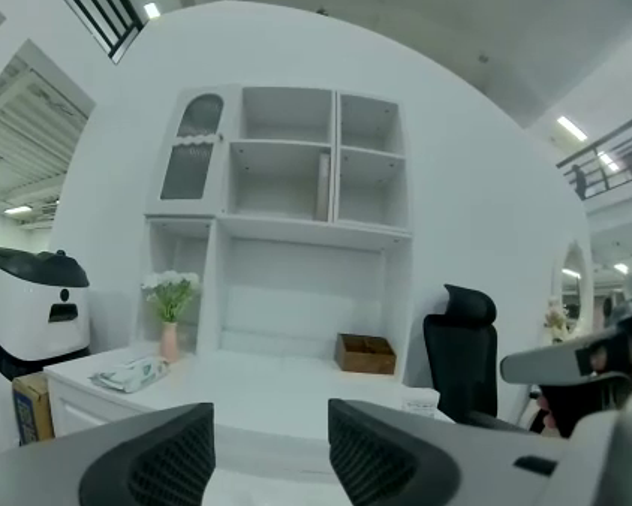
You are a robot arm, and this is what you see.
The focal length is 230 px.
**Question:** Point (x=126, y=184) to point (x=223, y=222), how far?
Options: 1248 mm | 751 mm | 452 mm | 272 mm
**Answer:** 751 mm

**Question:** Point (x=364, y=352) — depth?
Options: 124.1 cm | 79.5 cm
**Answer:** 79.5 cm

